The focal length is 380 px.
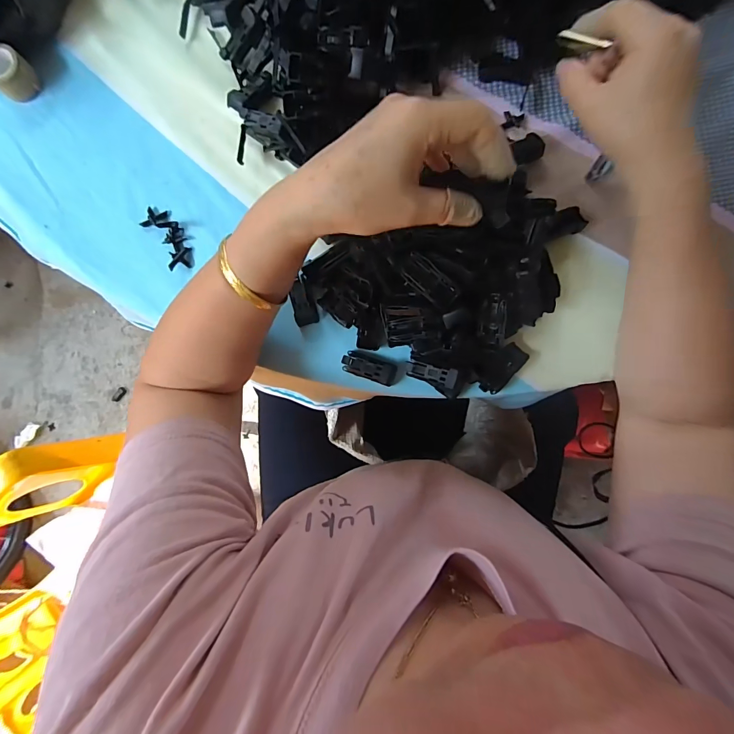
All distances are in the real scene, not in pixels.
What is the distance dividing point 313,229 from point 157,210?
9.00 inches

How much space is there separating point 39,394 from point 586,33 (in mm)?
1599

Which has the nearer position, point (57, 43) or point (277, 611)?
point (277, 611)

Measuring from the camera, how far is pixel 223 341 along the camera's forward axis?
0.270 m

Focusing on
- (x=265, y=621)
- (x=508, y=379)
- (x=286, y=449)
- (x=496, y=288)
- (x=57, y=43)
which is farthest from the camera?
(x=286, y=449)

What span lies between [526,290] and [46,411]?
1.520 meters

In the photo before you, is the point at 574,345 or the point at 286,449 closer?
the point at 574,345

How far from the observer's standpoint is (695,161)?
245mm

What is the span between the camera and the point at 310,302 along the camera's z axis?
1.105 feet

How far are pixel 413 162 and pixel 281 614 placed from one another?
242 mm

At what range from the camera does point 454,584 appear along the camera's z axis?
0.782 ft

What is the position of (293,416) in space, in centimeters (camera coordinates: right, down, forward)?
(-13.3, 9.1, 68.5)

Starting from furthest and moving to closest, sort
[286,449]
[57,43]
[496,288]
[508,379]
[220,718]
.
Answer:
[286,449] > [57,43] > [508,379] > [496,288] > [220,718]

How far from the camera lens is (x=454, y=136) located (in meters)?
0.202

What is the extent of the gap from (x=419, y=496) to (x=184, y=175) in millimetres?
363

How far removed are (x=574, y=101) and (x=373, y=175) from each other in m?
0.189

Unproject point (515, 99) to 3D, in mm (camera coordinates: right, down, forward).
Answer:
(138, -249, 350)

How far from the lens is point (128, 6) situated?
1.214 feet

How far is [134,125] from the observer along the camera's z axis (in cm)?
36.0

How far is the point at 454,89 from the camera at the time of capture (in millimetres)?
358

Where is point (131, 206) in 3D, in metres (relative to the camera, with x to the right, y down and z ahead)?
(-0.223, -0.151, 0.355)

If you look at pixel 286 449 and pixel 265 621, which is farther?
pixel 286 449

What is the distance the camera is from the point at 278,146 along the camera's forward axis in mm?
332
